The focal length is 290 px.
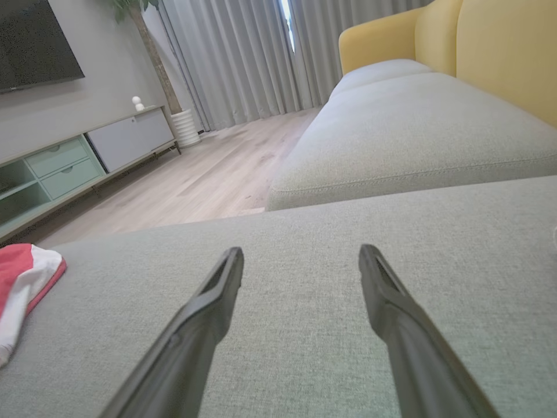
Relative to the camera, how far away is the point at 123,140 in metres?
2.425

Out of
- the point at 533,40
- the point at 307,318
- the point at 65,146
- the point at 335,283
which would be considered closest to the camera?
the point at 307,318

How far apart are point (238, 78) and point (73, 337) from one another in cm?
378.8

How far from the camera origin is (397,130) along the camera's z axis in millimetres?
577

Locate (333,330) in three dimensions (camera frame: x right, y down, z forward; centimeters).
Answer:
(3.5, 7.8, 17.6)

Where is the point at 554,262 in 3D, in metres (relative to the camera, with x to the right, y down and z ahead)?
(0.186, 0.036, 0.174)

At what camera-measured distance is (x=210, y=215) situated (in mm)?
1423

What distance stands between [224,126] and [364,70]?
2.345m

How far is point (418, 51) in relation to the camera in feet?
6.854

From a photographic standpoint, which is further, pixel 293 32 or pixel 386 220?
pixel 293 32

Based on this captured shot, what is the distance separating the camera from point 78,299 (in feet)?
1.003

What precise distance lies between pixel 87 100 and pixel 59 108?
28.8 centimetres

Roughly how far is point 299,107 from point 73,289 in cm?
355.5

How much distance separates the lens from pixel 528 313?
0.148m

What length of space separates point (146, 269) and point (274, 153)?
187.0 cm

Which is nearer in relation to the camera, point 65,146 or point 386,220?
point 386,220

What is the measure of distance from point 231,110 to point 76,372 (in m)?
3.907

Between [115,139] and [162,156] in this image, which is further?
[162,156]

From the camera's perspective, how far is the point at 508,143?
1.443ft

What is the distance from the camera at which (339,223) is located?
30.1cm

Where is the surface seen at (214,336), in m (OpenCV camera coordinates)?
(-0.018, 0.036, 0.079)

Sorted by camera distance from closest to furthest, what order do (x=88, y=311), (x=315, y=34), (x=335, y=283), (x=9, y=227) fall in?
1. (x=335, y=283)
2. (x=88, y=311)
3. (x=9, y=227)
4. (x=315, y=34)

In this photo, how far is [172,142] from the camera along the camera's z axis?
298.5 cm
